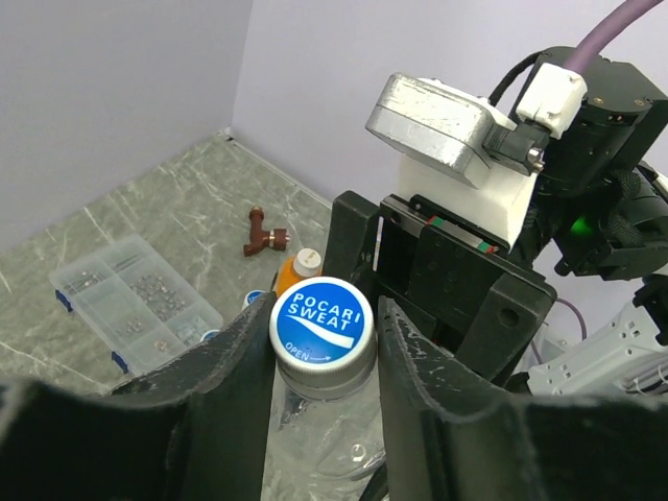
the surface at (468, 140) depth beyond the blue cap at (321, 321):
2.6 centimetres.
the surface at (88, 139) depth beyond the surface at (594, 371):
14.9 centimetres.
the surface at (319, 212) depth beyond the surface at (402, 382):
82.8 centimetres.
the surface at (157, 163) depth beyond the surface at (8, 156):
27.6 centimetres.
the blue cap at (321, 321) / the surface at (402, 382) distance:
4.1 centimetres.
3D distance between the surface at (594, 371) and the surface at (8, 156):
77.4 centimetres.
